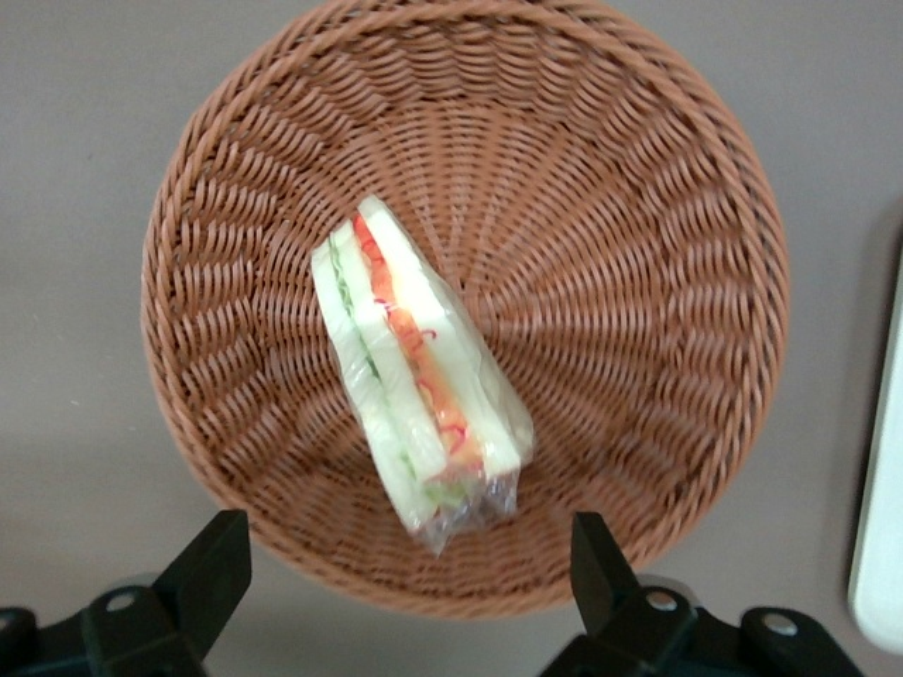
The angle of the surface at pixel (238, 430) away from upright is 31 degrees.
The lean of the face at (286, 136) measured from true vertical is 28 degrees.
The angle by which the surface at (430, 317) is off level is 38 degrees.
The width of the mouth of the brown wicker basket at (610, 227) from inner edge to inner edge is 27.4 cm.
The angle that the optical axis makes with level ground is 80 degrees.
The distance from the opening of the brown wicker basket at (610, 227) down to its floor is 4.5 cm.
